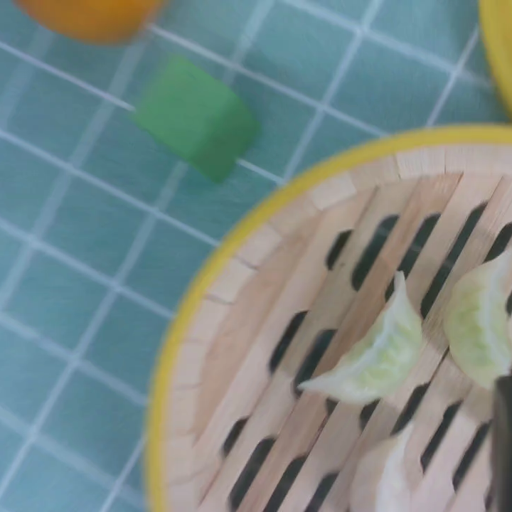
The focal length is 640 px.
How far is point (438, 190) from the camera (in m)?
0.26
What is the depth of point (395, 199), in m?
0.26
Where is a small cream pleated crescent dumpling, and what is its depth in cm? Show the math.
Pixel: (380, 488)
Edge pixels: (357, 468), (405, 468)
Size in the image = 405 - 357 = 48 px
Physical size ≈ 1.9 cm
Depth = focal length · physical size / size in the image = 640 · 1.9 / 48 = 25.3 cm
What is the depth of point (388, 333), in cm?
24.5
